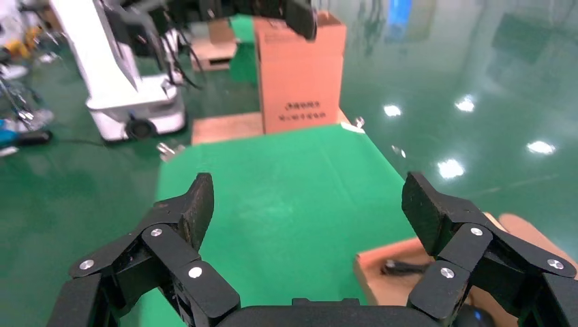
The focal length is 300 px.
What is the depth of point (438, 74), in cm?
254.6
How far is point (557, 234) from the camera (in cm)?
129.0
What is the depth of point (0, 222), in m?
1.482
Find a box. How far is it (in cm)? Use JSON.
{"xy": [300, 65], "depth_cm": 135.0}
